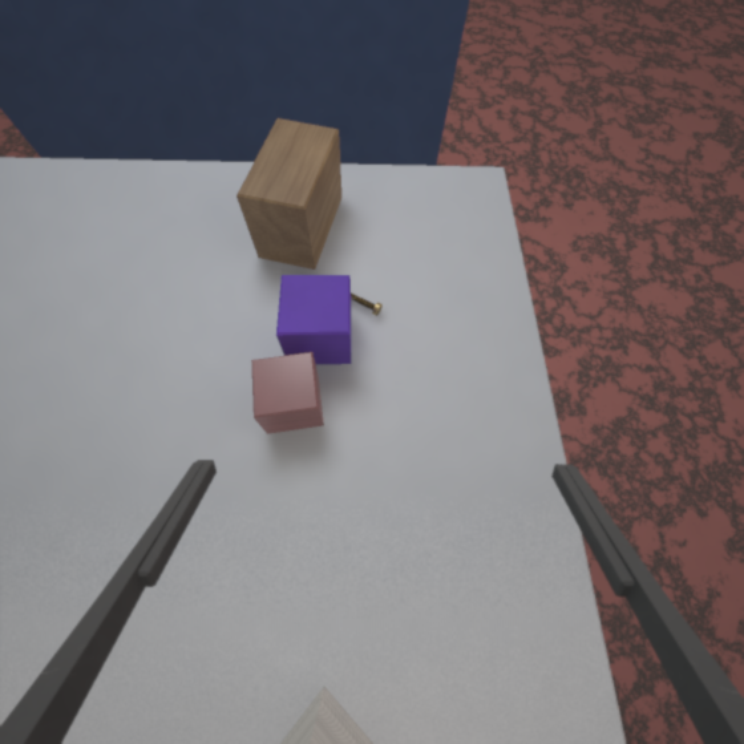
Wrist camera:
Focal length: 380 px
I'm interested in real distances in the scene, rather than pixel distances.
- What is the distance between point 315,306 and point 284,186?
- 8.4 centimetres
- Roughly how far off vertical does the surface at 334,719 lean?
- 0 deg
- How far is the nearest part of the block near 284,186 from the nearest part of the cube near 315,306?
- 3.7 centimetres
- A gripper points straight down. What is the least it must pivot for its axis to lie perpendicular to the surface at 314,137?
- 0 deg
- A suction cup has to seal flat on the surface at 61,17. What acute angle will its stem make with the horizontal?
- 0 deg
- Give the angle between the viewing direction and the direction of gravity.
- 24 deg
